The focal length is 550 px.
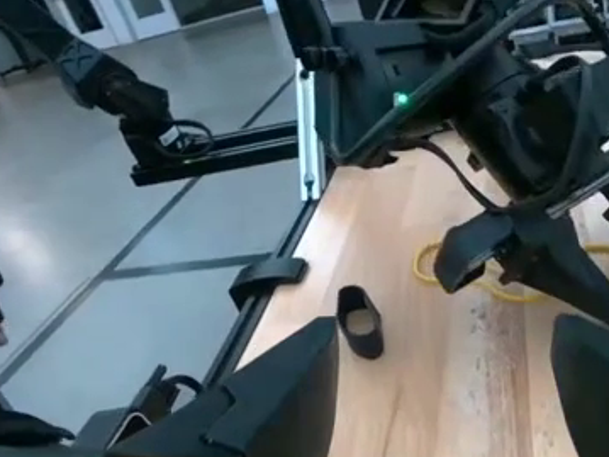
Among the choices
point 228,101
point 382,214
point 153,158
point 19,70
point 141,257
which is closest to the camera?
point 382,214

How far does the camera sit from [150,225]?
9.273ft

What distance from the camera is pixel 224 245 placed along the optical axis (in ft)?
7.850

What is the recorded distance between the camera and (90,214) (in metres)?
3.203

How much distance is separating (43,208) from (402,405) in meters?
3.644

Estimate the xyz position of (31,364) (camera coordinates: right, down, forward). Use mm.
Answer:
(-947, 480, 2083)

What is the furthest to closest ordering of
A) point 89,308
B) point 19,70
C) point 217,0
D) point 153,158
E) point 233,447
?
point 19,70 → point 217,0 → point 89,308 → point 153,158 → point 233,447

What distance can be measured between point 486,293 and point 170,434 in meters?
0.309

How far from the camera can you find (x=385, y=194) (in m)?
0.506

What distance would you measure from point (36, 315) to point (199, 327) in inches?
34.03

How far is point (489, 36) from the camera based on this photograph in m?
0.265

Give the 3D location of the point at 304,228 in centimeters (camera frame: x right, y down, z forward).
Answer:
(0.2, 0.0, 49.9)

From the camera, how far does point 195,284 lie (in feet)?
7.178

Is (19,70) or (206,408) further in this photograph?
(19,70)

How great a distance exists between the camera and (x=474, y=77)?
0.297 metres

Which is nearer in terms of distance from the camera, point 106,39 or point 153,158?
point 153,158

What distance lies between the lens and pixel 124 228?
113.64 inches

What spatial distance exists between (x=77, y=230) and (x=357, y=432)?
302.4cm

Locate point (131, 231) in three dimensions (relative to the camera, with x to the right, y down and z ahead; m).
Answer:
(-0.827, 0.019, 2.841)

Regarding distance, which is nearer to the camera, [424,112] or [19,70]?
[424,112]

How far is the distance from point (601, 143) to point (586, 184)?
0.032 m

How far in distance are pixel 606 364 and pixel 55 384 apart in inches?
82.59

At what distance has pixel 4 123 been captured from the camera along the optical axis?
18.266ft
